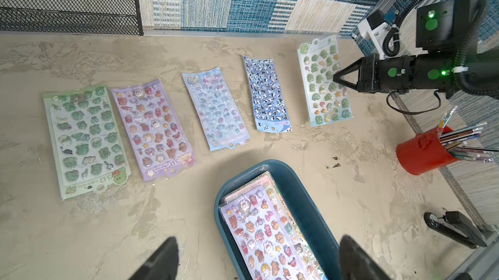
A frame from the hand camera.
Operator: Please tell me how long the green sticker sheet at (92, 166) is. I need it in centimeters. Number only.
Robot: 19.0
